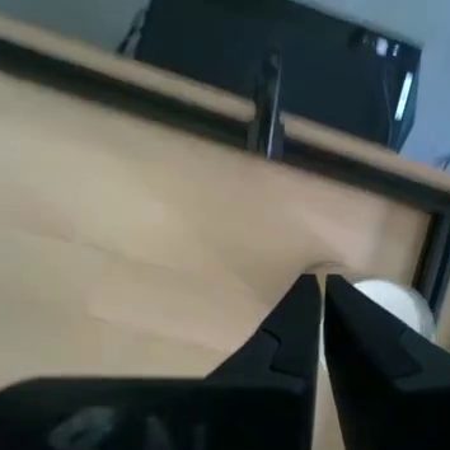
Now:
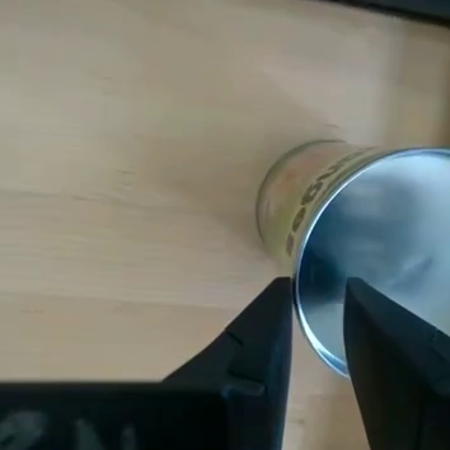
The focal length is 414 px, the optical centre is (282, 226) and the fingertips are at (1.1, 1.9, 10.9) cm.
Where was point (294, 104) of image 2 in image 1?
[320, 239]
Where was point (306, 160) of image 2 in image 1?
[322, 272]
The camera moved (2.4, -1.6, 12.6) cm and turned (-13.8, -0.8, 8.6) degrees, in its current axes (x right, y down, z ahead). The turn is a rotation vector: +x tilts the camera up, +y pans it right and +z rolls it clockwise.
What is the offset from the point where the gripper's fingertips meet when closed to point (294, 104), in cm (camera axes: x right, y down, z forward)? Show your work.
Match in image 1: (320, 239)
Lens distortion: small
With the camera's turn undone = (320, 239) rotated by (13.8, 0.8, -8.6) degrees = (321, 132)
Shift in y = 132 - 104 = 28 px
Pixels from centre = 132 - 226 = -94 px
Depth = (focal length * move down - pixels from centre * move ahead) / shift = (414 * (-1.6) - (-94) * 12.6) / 28 = (-662.4 - (-1184.4)) / 28 = 522 / 28 = 18.6 cm
Right of the camera = (x - centre x) * depth / focal length = (294 - 282) * 18.6 / 414 = 0.5 cm
Down from the camera = (y - centre y) * depth / focal length = (104 - 226) * 18.6 / 414 = -5.5 cm
Offset = (right, down, depth) - fingertips = (0.5, -5.5, 18.6) - (1.1, 1.9, 10.9) = (-0.6, -7.4, 7.7) cm
Between the fingers? no
